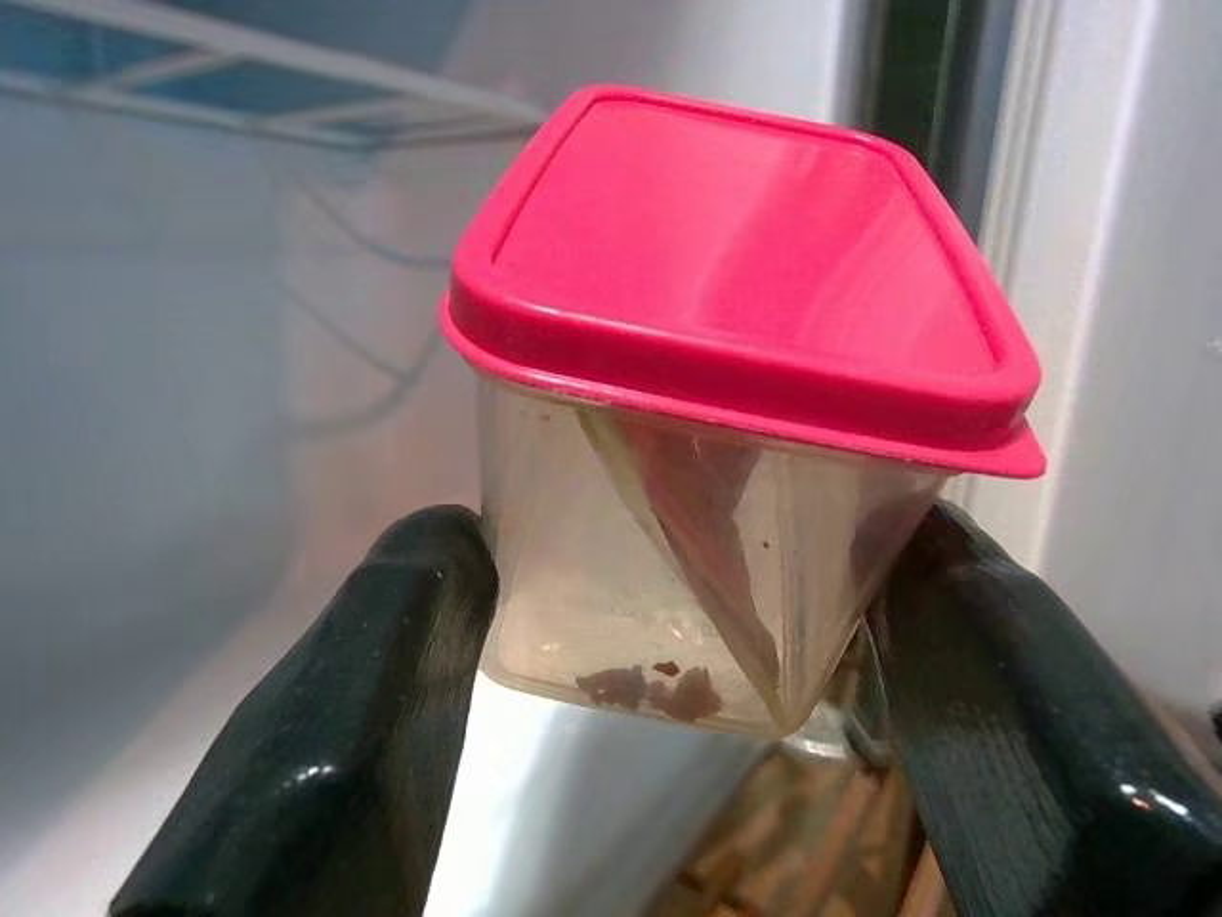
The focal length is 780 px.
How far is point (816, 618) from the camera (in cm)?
9.2
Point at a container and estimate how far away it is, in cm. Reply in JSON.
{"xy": [736, 329], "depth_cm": 7.2}
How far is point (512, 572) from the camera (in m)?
0.101
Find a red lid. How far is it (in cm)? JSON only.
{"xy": [684, 258], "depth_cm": 8.5}
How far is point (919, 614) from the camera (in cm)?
8.8
